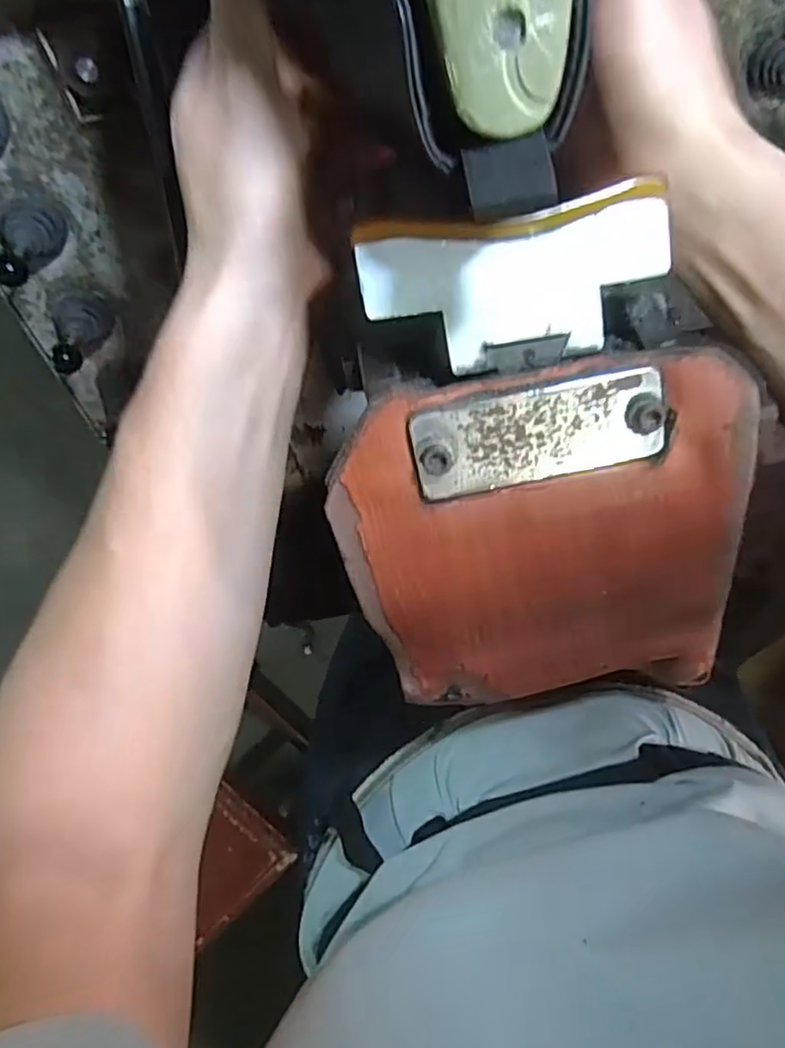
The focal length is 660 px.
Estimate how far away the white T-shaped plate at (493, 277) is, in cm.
21.1
